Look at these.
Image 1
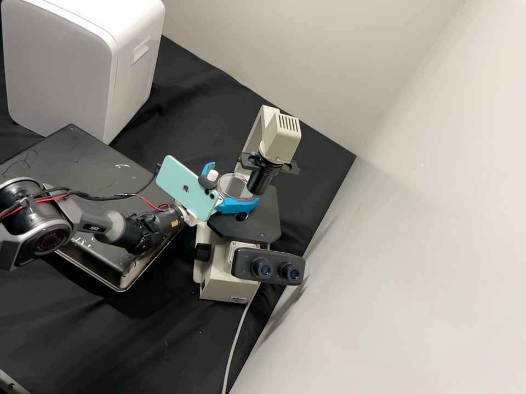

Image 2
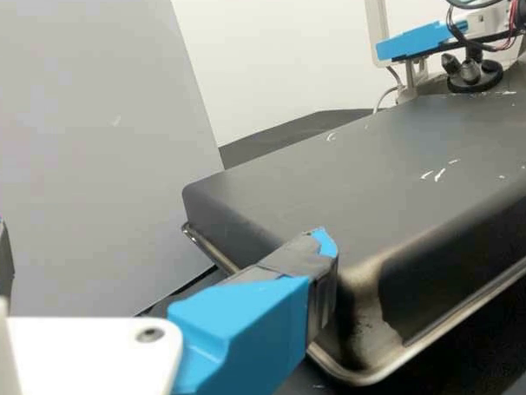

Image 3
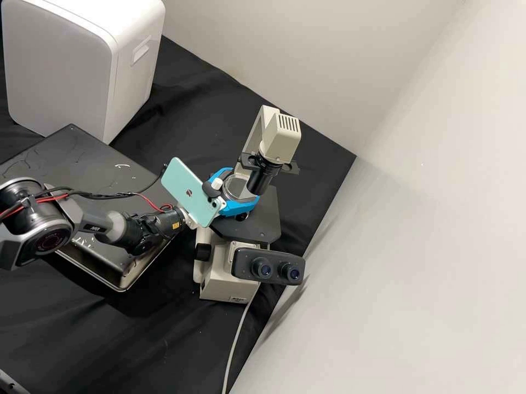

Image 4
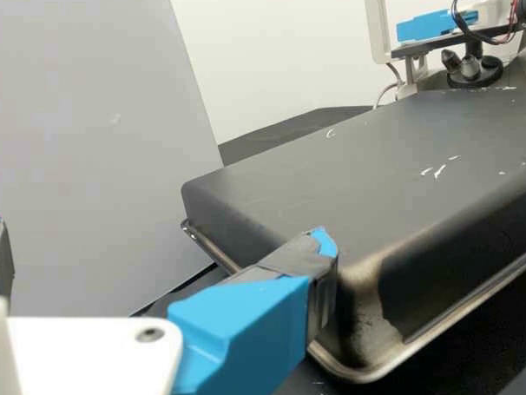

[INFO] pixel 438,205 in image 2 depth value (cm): 22.5
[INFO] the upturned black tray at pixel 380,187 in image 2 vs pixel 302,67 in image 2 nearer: upturned black tray at pixel 380,187 in image 2
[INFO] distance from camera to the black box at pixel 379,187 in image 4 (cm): 26.6
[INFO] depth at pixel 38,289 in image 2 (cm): 36.8
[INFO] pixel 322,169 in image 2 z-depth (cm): 34.3
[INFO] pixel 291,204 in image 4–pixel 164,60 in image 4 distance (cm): 23.6
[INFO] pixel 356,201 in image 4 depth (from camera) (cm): 25.5
